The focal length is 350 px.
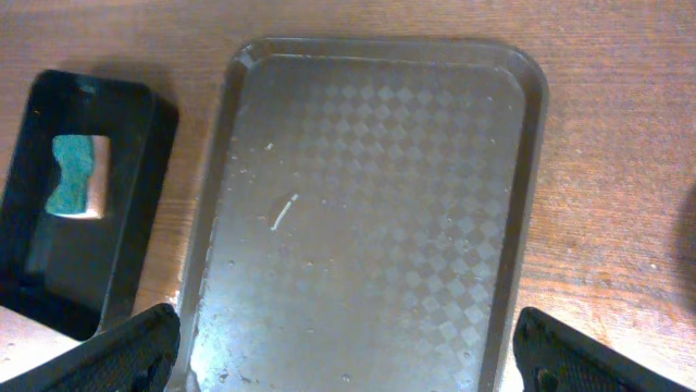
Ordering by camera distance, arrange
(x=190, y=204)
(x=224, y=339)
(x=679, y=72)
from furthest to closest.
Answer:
(x=190, y=204) → (x=224, y=339) → (x=679, y=72)

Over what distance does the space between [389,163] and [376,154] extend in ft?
0.051

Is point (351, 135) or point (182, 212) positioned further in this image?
point (182, 212)

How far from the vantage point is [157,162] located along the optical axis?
0.378 meters

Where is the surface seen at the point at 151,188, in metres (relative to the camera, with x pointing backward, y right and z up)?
(-0.378, -0.208, 0.006)

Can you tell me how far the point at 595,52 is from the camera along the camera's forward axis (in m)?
0.290

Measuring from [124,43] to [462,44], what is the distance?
1.331ft

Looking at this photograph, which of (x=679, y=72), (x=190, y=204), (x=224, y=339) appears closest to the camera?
(x=679, y=72)

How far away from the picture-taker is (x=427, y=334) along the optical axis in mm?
298

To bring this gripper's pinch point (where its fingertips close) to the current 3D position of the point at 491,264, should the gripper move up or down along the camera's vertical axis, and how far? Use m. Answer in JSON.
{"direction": "down", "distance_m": 0.022}

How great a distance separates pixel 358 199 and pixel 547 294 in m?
0.174

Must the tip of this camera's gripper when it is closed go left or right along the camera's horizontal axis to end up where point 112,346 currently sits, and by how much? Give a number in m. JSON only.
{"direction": "left", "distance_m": 0.046}

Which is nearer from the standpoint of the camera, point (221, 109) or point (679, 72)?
point (679, 72)

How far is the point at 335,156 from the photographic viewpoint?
0.341 m

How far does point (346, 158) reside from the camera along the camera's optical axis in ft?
1.106

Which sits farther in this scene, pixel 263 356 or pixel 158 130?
pixel 158 130

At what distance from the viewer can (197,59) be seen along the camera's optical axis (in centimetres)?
40.3

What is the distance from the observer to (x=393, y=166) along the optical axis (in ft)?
1.061

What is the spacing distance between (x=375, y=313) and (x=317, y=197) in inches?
4.68

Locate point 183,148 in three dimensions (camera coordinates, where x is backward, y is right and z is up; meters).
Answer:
(-0.393, -0.180, 0.051)

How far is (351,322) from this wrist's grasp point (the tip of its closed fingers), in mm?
237

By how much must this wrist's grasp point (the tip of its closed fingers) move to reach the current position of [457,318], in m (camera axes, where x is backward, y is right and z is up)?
(-0.198, 0.094, -0.068)

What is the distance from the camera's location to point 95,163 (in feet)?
1.310

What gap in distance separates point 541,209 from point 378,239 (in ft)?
0.447

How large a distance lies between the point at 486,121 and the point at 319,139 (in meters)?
0.154

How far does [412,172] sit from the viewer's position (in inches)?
12.51

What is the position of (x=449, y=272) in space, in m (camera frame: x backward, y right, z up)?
(-0.299, 0.089, -0.066)
